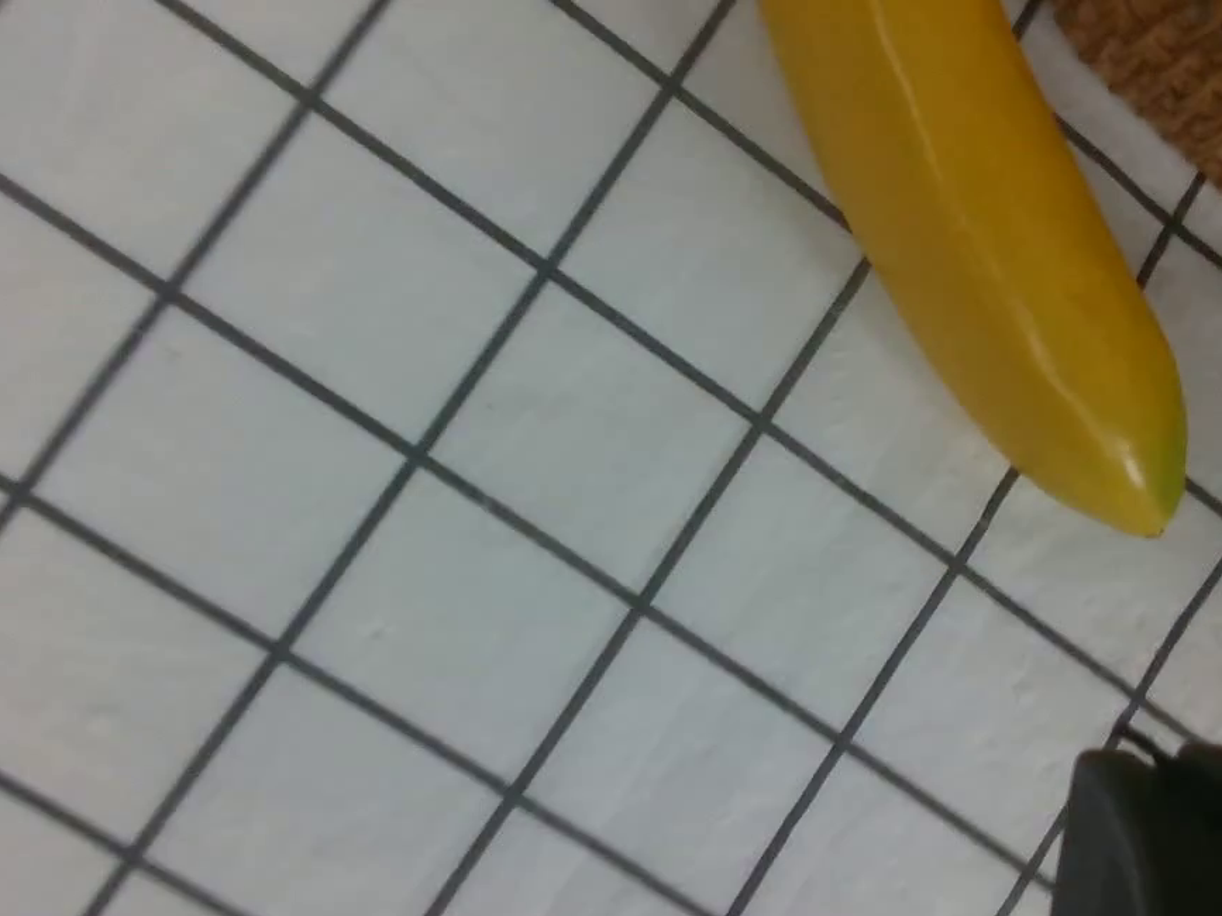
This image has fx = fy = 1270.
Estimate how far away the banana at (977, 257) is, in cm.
21.7
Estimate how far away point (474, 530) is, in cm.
22.6
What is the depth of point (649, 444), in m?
0.23
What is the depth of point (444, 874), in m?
0.23
